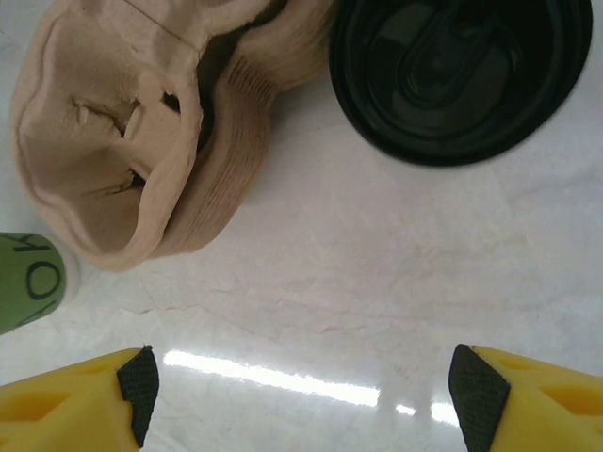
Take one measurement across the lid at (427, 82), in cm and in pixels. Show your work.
Physical size ≈ 9.1 cm
Edges: (334, 82), (575, 82)
Apparent size = 575 - 334 = 241 px
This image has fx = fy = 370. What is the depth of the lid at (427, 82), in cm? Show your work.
Depth = focal length * physical size / apparent size = 370 * 9.1 / 241 = 14.0 cm
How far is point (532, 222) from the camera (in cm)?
20.1
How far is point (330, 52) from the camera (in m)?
0.146
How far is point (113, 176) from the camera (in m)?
0.198
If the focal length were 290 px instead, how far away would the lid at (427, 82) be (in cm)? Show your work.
Depth = focal length * physical size / apparent size = 290 * 9.1 / 241 = 11.0 cm
